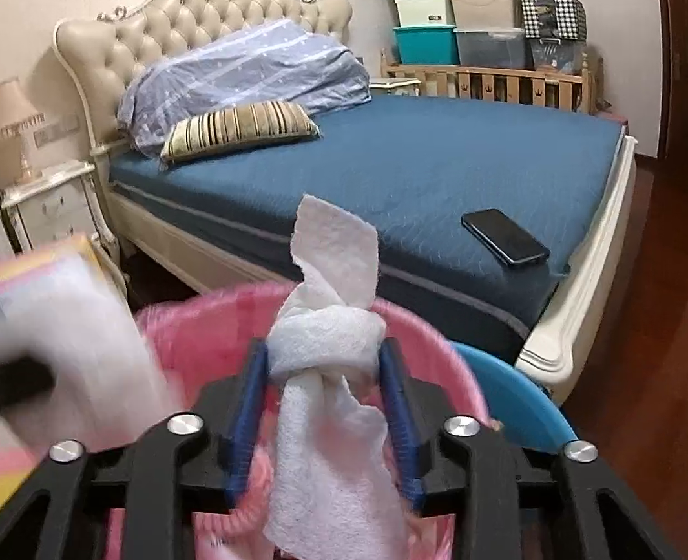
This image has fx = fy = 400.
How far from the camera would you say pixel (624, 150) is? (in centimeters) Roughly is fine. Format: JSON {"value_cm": 131}
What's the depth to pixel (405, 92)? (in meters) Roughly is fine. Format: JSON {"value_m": 2.92}
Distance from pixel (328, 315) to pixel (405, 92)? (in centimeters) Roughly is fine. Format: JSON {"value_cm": 323}
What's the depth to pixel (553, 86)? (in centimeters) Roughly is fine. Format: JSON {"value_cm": 231}
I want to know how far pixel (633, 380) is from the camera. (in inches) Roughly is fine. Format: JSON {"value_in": 40}
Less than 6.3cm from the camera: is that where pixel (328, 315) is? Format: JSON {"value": false}
